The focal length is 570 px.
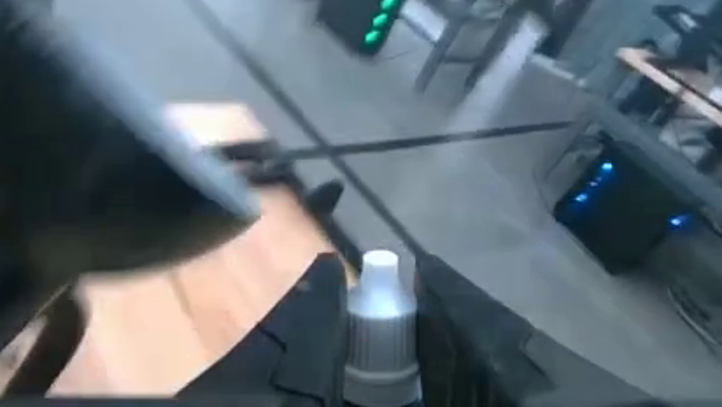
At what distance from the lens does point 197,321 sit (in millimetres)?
591

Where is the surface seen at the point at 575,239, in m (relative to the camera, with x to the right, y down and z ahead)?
(1.099, 0.184, 3.005)

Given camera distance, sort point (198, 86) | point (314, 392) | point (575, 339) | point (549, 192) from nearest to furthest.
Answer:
1. point (314, 392)
2. point (575, 339)
3. point (198, 86)
4. point (549, 192)

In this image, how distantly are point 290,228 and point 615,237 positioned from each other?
2578 mm

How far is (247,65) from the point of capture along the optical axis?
294.6cm

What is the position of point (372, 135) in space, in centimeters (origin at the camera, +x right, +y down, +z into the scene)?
(5.2, -34.8, 293.5)

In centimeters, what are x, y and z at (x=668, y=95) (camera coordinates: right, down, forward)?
(160.2, -56.6, 305.3)

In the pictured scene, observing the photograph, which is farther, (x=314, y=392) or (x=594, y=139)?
(x=594, y=139)

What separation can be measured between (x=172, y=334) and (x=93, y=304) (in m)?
0.083

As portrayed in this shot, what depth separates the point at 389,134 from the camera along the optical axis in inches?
119.63

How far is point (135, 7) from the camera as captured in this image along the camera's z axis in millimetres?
2909

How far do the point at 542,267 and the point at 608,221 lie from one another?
56.6 cm

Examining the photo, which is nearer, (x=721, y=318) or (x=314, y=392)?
(x=314, y=392)

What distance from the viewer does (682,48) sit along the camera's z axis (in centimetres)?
350.2

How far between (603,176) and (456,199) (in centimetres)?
78.4

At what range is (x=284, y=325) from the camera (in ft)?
0.247

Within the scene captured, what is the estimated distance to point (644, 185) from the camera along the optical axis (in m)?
2.824

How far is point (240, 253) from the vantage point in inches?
27.32

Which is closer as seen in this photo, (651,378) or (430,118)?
(651,378)

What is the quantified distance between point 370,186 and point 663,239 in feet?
4.874

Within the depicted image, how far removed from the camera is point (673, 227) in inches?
110.36

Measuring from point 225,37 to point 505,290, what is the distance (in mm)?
1967

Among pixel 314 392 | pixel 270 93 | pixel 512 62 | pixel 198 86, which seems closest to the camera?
pixel 314 392
